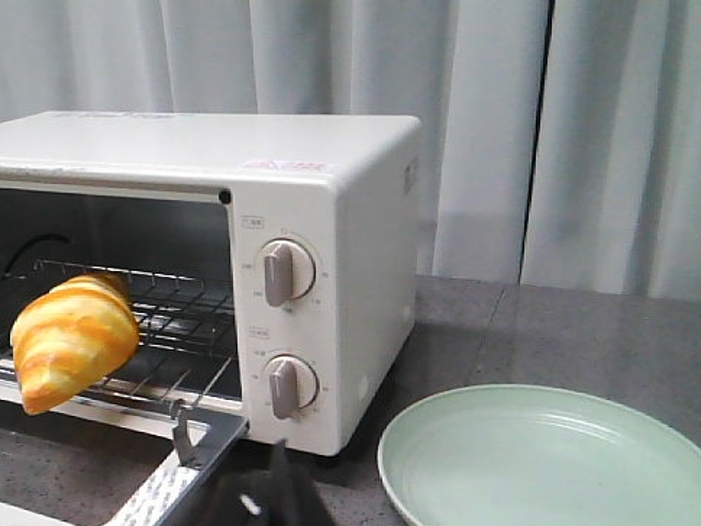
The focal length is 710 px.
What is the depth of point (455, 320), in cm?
68.8
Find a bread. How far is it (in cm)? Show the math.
Pixel: (76, 334)
Endpoints: (16, 370), (128, 303)
Size in the image = sqrt((128 - 16)**2 + (370 - 303)**2) = 131 px
Actual size ~ 8.3 cm
Depth = focal length * actual size / size in the image = 710 * 8.3 / 131 = 45.0 cm
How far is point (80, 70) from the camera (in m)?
0.882
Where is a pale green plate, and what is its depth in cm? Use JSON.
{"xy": [558, 493], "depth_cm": 44.3}
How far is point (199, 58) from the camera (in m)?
0.802
